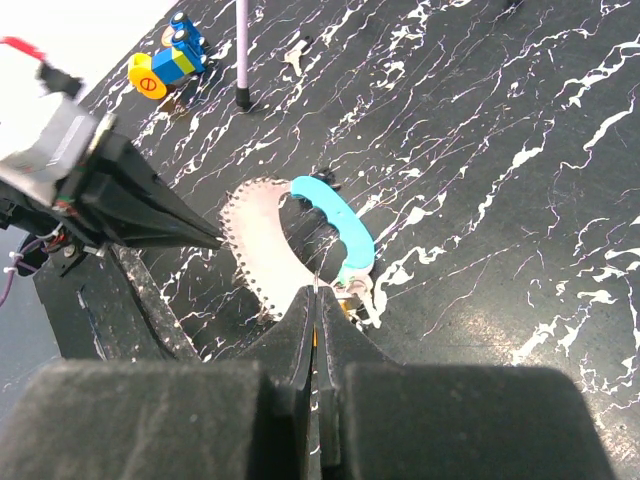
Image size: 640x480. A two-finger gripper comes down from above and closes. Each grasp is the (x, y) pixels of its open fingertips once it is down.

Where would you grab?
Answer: [[238, 294], [304, 243]]

